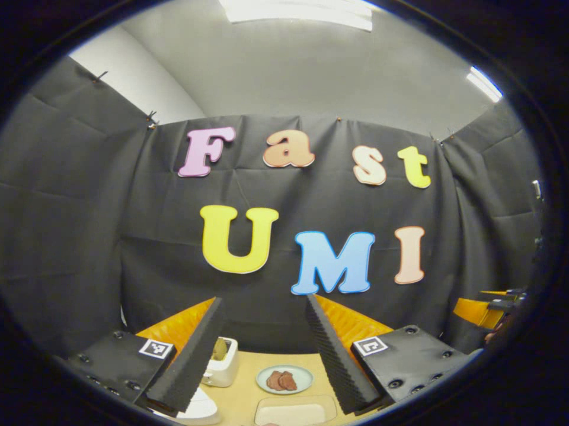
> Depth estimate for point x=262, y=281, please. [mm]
768 millimeters.
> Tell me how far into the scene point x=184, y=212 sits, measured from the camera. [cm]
82.9 centimeters.
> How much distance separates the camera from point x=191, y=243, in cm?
79.0 centimeters.
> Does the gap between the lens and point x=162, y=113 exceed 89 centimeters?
Yes.
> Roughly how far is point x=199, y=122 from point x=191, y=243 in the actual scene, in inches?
32.7 inches.
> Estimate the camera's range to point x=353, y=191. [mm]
841 millimeters.
